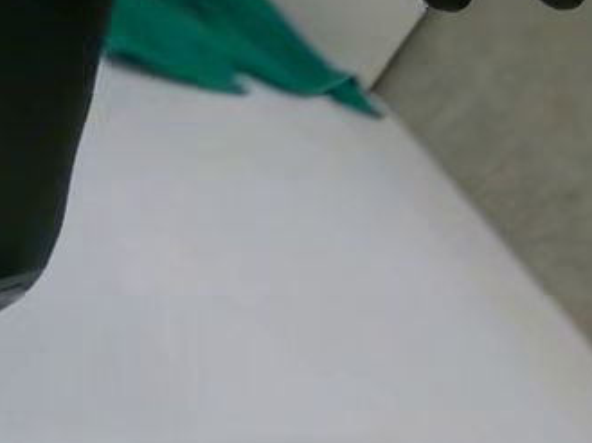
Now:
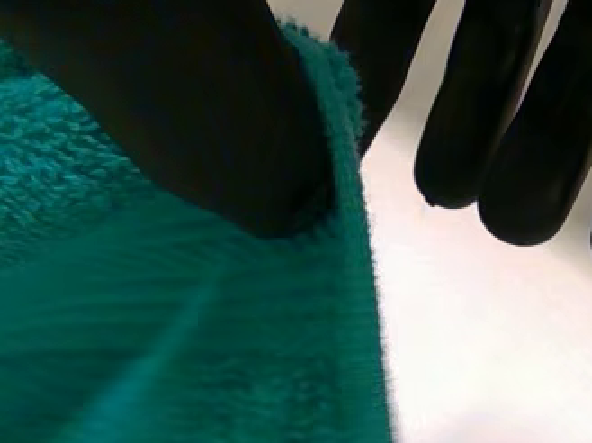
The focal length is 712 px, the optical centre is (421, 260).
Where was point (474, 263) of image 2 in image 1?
[572, 429]
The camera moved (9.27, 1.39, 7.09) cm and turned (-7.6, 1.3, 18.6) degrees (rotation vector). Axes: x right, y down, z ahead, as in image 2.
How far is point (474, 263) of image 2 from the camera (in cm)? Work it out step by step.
Match in image 1: (572, 429)
Lens distortion: small
Corrected for the turn = (572, 429) rotated by (7.6, -1.3, -18.6) degrees = (583, 280)
Parallax in x = 583 − 474 = 109 px
Pixels from centre = 583 − 421 = 162 px
Depth = (focal length × move right − pixels from centre × move ahead) / parallax = (712 × 9.27 − 162 × 7.09) / 109 = (6600.24 − 1148.58) / 109 = 5451.66 / 109 = 50.0 cm
